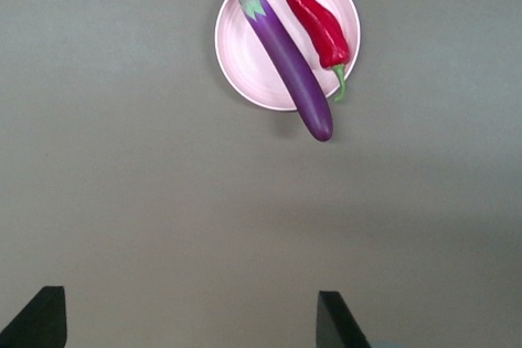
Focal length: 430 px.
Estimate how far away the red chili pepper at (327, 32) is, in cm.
57.3
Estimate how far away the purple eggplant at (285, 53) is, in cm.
53.8
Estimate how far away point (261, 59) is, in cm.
61.1
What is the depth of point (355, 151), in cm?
63.0
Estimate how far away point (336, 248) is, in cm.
65.1
